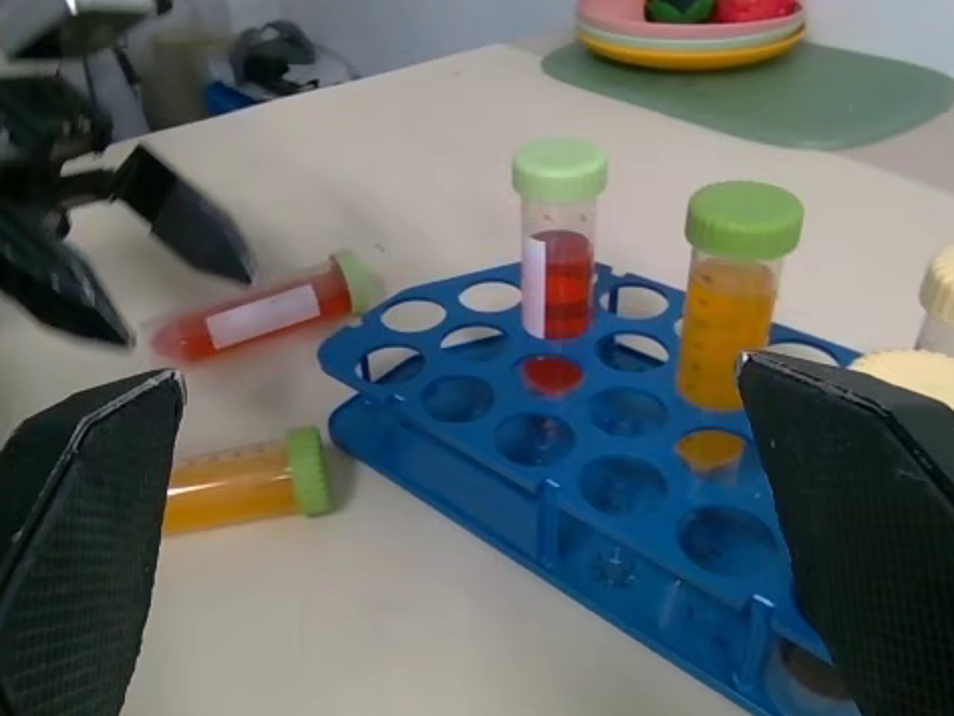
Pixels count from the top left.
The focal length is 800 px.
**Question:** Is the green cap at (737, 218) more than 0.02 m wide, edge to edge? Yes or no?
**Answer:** yes

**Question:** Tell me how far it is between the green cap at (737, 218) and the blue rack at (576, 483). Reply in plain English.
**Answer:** Between the green cap at (737, 218) and the blue rack at (576, 483), the distance is 0.096 m.

